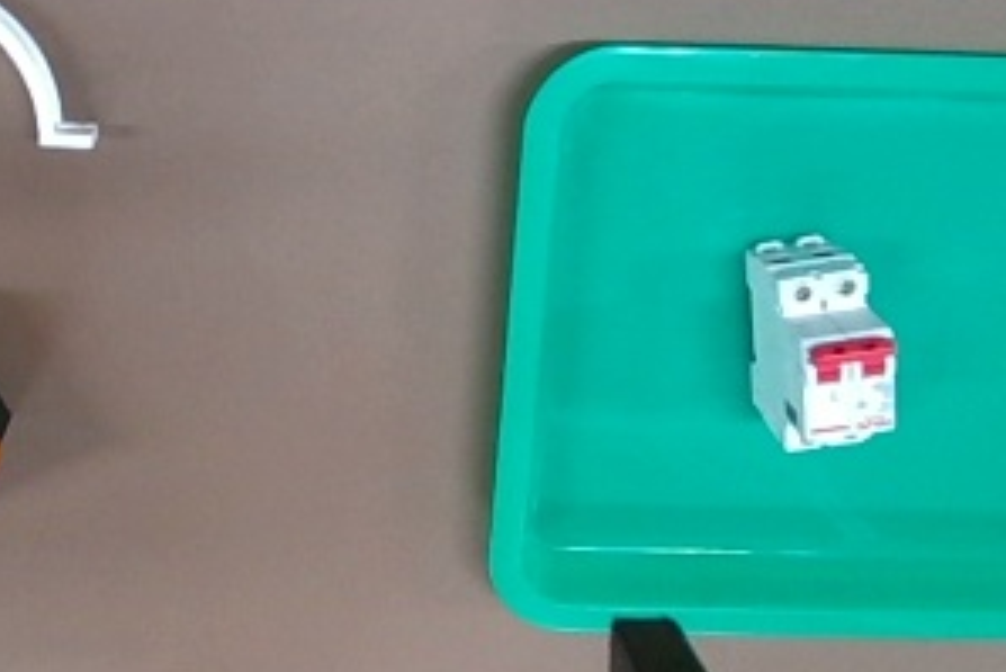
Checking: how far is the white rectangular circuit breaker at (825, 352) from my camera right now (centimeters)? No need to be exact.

50 cm

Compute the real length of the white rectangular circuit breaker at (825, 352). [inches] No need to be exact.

3 in

